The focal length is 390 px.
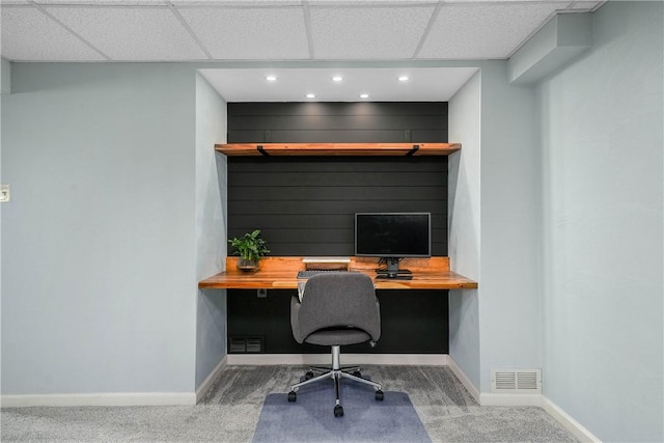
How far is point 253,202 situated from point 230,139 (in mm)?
601

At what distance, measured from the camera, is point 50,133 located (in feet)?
8.93

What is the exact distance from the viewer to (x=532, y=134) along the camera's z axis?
106 inches

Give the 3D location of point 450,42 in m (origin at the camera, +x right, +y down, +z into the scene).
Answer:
(0.75, -1.13, 2.43)

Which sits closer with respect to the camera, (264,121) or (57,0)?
(57,0)

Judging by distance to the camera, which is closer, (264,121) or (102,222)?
(102,222)

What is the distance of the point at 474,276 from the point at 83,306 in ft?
9.12

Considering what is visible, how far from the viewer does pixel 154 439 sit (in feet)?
7.42

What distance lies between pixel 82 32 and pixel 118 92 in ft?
1.61

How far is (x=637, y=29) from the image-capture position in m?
1.82

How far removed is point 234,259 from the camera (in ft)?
11.1

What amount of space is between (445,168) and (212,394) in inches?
104

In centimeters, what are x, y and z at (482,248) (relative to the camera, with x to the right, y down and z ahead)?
(105, 19, 270)

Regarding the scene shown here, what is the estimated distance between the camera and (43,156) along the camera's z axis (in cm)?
272

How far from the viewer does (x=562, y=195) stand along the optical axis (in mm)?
2389

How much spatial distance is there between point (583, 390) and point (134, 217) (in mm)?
3043

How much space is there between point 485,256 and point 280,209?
5.75ft

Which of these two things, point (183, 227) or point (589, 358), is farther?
point (183, 227)

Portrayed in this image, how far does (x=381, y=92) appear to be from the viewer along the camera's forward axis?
3.23 meters

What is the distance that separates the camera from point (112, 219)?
2.72m

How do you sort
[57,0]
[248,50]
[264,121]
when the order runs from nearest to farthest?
[57,0] → [248,50] → [264,121]

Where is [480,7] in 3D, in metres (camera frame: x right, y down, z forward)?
(0.79, -1.13, 2.04)

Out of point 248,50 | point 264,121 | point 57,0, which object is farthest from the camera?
point 264,121
